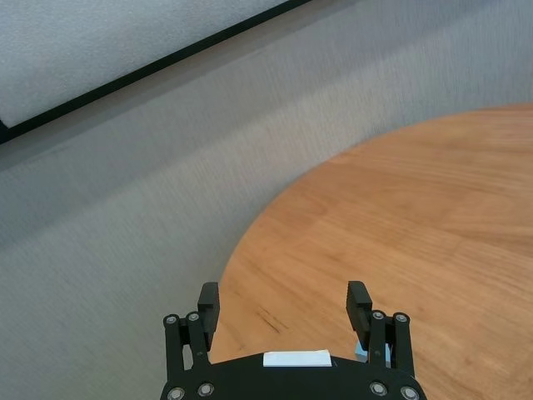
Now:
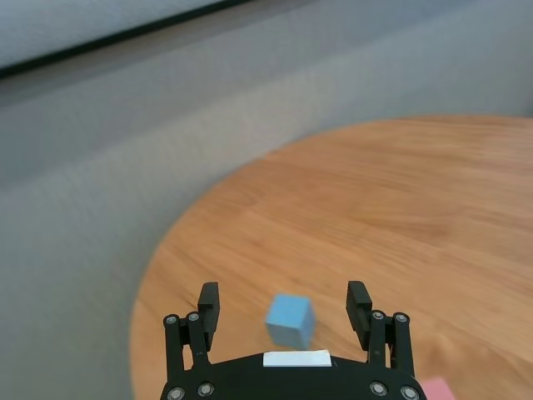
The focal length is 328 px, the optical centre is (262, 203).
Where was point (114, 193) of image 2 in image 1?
[185, 205]
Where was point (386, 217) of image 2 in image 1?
[484, 228]
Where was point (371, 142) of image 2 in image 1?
[454, 139]
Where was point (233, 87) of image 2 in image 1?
[298, 90]
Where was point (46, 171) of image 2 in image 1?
[123, 187]
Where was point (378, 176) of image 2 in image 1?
[467, 178]
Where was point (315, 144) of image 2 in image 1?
[387, 144]
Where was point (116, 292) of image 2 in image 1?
[189, 300]
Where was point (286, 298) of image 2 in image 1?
hidden
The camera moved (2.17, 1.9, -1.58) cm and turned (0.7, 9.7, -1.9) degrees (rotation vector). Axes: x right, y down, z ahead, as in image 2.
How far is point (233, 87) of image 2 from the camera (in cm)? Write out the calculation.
Match in image 1: (298, 90)
Lens distortion: small
Without the rotation = (298, 90) rotated by (-0.7, -9.7, 1.9) degrees = (246, 95)
Shift in x = 246 - 233 = 13 px
Pixels from centre = 246 - 262 = -16 px
Depth = (focal length * move right - pixels from centre * move ahead) / shift = (328 * 2.17 - (-16) * (-1.58)) / 13 = (711.76 - 25.28) / 13 = 686.48 / 13 = 52.8 cm
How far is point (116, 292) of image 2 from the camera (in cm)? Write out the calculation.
Match in image 1: (189, 300)
Lens distortion: small
Without the rotation = (189, 300) rotated by (-0.7, -9.7, 1.9) degrees = (124, 306)
Shift in y = 306 - 292 = 14 px
Pixels from centre = 306 - 203 = 103 px
Depth = (focal length * move down - pixels from centre * move ahead) / shift = (328 * 1.9 - 103 * (-1.58)) / 14 = (623.2 - (-162.74)) / 14 = 785.94 / 14 = 56.1 cm
